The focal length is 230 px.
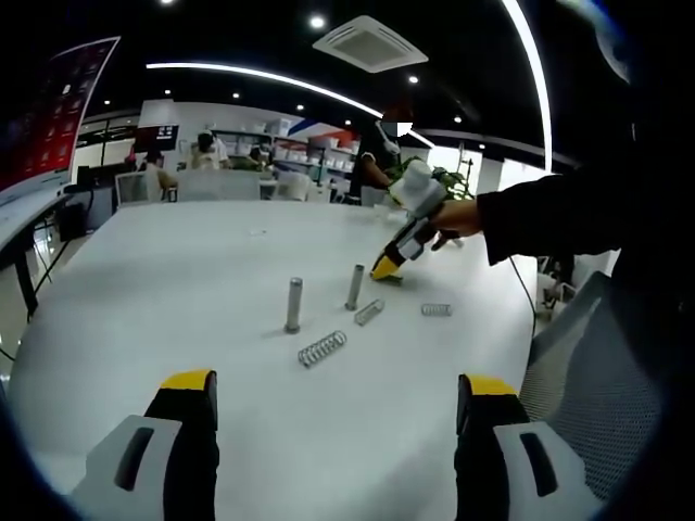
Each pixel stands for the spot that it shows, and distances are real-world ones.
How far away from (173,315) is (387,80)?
4135 millimetres

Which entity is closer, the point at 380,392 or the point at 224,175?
the point at 380,392

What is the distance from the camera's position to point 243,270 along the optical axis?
1.087 feet

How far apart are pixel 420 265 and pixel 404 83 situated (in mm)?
3809

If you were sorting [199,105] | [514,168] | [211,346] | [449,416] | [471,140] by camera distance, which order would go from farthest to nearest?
[471,140], [514,168], [199,105], [211,346], [449,416]

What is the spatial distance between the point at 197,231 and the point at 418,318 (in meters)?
0.510

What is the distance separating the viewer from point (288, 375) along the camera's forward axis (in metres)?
0.172

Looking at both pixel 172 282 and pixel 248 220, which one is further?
pixel 248 220

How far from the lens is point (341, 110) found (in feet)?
13.415

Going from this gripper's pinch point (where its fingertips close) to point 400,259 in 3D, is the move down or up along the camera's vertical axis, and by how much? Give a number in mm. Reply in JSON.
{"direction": "up", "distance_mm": 73}

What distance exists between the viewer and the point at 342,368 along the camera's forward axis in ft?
0.628

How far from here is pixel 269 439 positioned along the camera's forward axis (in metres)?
0.113

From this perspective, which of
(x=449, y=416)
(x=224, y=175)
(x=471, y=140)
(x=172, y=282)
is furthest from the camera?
(x=471, y=140)

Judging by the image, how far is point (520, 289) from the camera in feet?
1.696

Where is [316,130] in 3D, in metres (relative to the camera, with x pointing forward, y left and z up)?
(4.159, 0.594, 2.900)

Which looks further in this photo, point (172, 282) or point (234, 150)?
point (234, 150)

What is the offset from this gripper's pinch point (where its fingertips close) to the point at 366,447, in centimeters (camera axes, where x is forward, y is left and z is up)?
(0.5, -1.1, -6.2)

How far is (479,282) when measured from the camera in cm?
48.9

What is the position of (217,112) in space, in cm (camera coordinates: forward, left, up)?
(305.9, 238.0, 294.1)

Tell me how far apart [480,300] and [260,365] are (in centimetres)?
40.0

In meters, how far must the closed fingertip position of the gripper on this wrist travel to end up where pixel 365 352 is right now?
0.106

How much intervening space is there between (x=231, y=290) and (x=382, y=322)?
0.645ft

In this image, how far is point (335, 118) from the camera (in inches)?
163.56

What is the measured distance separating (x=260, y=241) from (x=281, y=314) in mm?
277

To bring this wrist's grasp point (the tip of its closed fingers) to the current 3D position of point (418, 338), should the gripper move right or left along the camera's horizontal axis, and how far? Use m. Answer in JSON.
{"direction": "right", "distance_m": 0.083}

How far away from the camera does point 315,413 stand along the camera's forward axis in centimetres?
14.3

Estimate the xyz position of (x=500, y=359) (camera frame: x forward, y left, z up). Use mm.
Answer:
(224, -195, -114)
